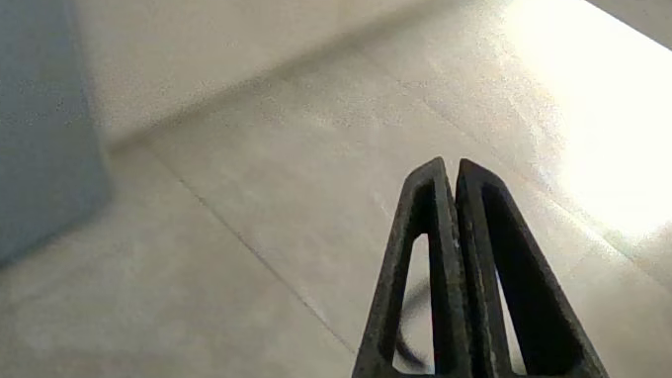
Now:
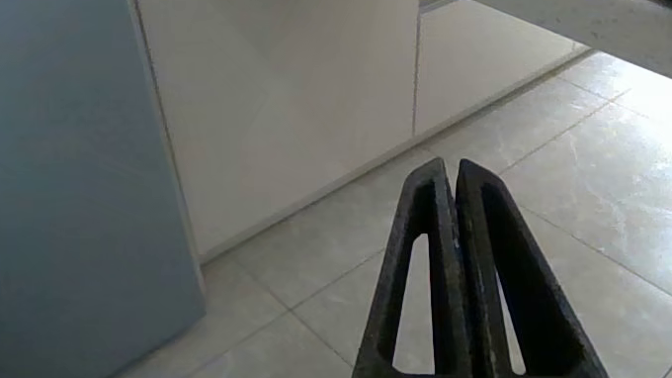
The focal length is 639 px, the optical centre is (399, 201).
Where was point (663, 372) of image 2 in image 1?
hidden
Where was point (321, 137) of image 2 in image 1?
[246, 25]
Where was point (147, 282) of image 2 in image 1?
[51, 165]
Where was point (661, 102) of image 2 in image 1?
[591, 26]
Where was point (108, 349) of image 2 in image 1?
[6, 231]
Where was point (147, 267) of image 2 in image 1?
[51, 149]
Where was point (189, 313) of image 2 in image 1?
[96, 199]
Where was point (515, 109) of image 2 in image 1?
[448, 16]
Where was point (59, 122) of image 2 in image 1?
out of view
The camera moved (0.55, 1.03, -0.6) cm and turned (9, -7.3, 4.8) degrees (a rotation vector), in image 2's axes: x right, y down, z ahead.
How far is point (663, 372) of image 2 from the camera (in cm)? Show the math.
In image 1: hidden, so can't triangulate
Estimated depth ≈ 114.6 cm
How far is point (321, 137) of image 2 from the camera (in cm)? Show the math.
In image 1: (246, 25)
Lens distortion: small
Without the rotation = (246, 25) rotated by (-9, 7.3, -4.8) degrees = (324, 141)
Shift in y = 141 - 137 = 4 px, too small to triangulate
Estimated depth ≈ 126.3 cm
